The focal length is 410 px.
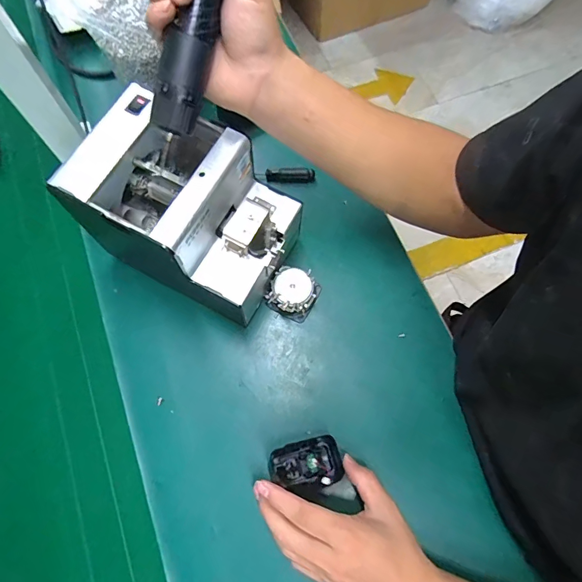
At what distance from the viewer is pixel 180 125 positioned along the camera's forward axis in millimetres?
298

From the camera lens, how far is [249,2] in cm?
26.6

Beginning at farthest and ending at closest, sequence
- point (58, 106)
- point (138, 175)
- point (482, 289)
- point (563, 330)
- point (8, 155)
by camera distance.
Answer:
point (482, 289), point (8, 155), point (58, 106), point (138, 175), point (563, 330)

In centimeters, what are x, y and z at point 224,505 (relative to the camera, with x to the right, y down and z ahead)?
(-6.3, 20.5, 38.9)

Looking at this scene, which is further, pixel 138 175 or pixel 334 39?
pixel 334 39

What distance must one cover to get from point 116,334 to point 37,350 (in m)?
0.09

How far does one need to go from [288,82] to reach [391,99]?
137.8 cm

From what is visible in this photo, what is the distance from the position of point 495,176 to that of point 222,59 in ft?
0.71

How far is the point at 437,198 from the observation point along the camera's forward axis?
369mm

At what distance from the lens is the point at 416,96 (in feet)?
4.93

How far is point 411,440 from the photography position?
414mm

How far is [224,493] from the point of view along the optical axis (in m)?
0.39

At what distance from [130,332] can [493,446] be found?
382 millimetres

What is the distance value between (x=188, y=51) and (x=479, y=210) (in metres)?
0.26

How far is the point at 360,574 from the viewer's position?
1.039ft

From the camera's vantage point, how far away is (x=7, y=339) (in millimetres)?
446

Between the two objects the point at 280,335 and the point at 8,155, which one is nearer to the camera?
the point at 280,335

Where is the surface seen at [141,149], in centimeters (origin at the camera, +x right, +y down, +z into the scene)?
(-13.2, -12.4, 35.8)

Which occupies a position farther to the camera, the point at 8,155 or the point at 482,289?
the point at 482,289

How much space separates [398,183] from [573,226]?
0.16 meters

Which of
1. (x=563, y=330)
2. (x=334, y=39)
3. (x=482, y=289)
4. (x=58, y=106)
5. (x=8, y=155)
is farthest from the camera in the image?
(x=334, y=39)

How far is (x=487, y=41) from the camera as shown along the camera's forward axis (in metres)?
1.59

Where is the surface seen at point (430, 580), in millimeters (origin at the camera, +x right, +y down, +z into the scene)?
(111, 230, 324)
